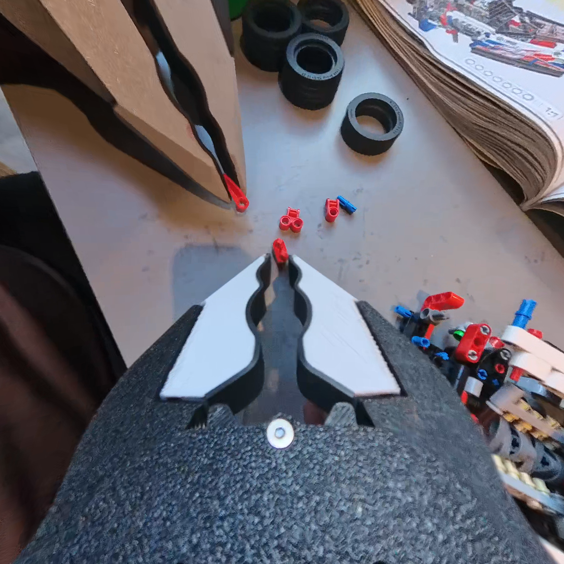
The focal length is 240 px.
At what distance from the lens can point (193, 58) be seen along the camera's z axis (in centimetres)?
10.7

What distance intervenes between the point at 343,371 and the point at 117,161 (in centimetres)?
19.0

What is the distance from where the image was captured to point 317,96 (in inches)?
6.74

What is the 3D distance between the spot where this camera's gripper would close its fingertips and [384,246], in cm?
7.4

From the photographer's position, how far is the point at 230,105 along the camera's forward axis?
0.394 ft

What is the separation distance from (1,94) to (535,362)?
157.8cm

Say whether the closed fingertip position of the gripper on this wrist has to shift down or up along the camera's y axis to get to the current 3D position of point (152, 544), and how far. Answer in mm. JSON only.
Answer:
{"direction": "down", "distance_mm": 56}

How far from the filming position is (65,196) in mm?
151

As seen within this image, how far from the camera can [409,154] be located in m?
0.183

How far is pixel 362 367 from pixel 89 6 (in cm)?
15.9

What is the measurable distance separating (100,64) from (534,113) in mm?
244

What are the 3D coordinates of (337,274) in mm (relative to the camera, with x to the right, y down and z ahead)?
(37, -5, 158)

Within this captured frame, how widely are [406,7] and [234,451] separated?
31.6 centimetres

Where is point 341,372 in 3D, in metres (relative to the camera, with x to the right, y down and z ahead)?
(0.017, 0.027, 0.069)

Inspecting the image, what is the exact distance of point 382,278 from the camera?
0.160 m

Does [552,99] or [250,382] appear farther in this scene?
[552,99]

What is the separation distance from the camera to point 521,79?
167 millimetres

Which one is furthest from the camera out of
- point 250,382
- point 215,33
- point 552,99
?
point 552,99

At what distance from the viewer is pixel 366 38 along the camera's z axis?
20.2 cm

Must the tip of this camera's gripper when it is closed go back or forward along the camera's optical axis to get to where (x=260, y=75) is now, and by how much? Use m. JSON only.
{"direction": "forward", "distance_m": 0.032}

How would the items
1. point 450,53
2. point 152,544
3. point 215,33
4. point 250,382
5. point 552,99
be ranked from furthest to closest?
point 450,53, point 552,99, point 215,33, point 250,382, point 152,544

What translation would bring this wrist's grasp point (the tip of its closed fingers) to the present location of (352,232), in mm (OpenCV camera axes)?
(49, -20, 12)

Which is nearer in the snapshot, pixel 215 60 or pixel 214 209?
pixel 215 60

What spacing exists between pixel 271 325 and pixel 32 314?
0.171 metres

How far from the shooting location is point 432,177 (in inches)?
7.09

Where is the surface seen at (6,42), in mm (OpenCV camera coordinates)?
(-171, -149, 147)
